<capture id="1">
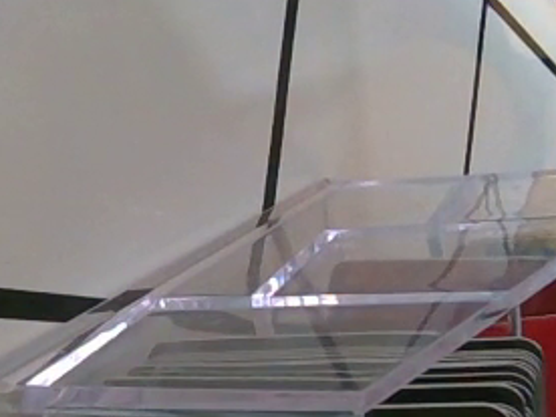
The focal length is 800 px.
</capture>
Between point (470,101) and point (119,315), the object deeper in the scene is point (470,101).
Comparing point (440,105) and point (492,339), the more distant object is point (440,105).
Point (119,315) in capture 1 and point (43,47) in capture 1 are 0.04 m apart.
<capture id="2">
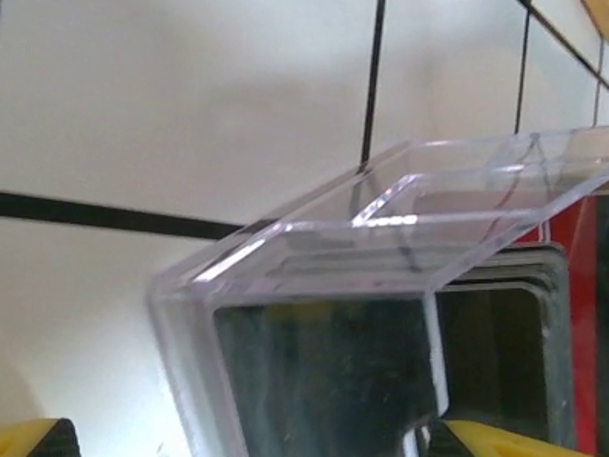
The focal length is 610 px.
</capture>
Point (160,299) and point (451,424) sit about 0.05 m from each other.
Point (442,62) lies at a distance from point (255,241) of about 0.10 m.
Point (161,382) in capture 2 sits 0.11 m from the camera.
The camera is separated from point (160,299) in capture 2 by 0.11 m.
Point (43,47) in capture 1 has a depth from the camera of 0.11 m.
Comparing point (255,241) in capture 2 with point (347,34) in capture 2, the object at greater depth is point (347,34) in capture 2.
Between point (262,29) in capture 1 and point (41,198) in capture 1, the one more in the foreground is point (41,198) in capture 1.
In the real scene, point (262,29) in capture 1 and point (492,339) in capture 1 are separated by 0.07 m, point to point.
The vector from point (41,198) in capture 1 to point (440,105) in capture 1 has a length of 0.14 m.
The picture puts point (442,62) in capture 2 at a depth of 0.19 m.
